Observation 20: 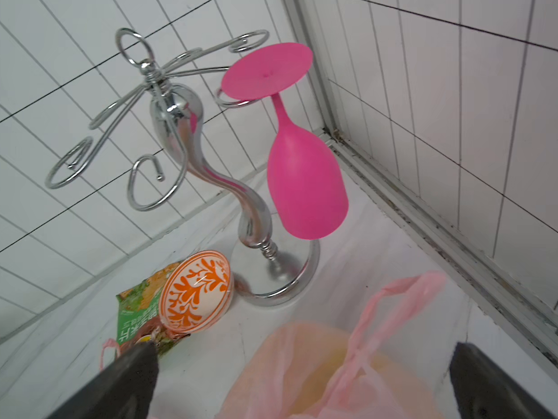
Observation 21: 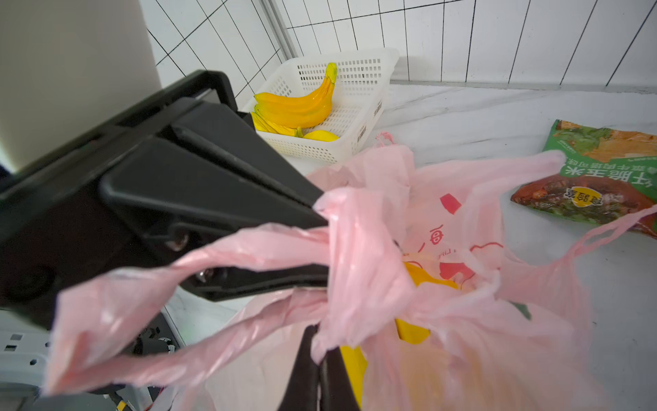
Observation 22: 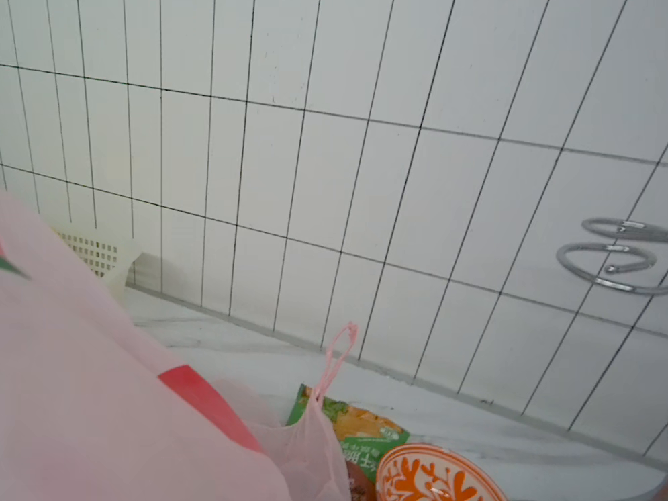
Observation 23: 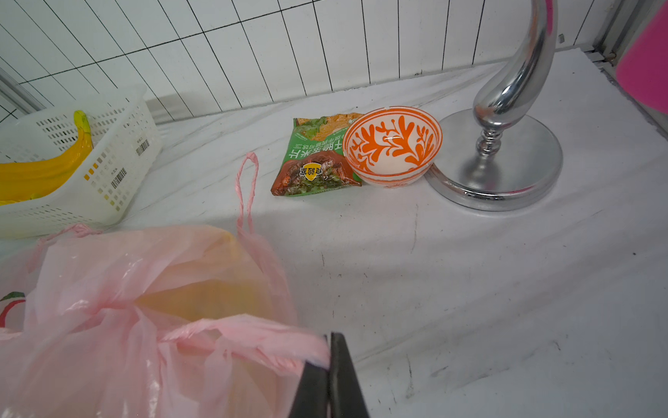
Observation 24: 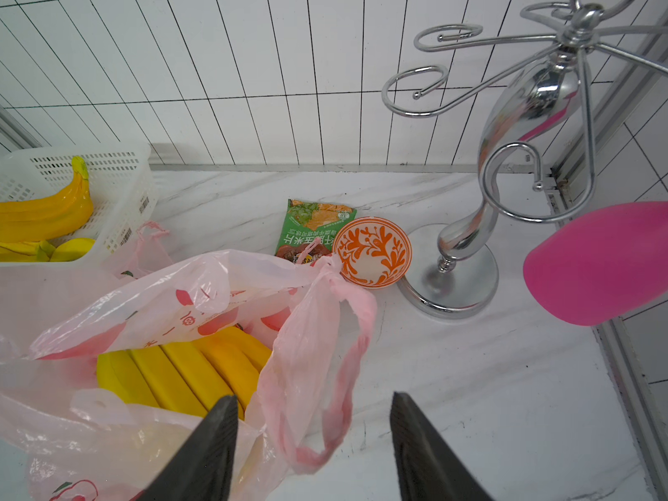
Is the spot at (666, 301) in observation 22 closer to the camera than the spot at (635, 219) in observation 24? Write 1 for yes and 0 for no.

0

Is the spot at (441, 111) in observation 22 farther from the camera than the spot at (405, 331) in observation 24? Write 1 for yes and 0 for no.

1

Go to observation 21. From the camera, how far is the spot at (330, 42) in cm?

65.4

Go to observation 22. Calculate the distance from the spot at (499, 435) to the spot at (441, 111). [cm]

35.8

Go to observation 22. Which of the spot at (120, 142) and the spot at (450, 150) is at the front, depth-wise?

spot at (450, 150)

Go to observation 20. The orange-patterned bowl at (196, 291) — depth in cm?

49.2

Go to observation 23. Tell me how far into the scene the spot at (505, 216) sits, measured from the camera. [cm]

28.3

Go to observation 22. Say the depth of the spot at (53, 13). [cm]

61.5

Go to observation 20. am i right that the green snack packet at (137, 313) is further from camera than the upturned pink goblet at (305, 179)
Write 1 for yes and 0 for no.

1

